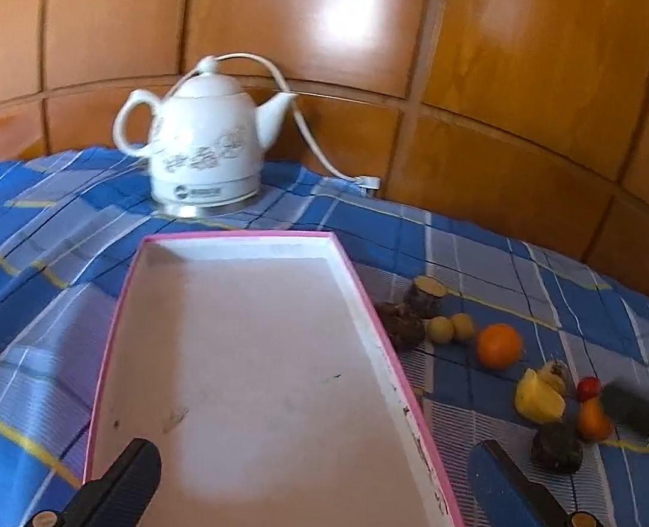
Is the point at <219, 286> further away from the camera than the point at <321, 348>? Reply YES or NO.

YES.

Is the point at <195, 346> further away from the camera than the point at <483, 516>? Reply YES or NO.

YES.

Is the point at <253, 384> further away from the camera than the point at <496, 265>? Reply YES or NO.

NO.

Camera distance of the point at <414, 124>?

Approx. 20.9 inches.

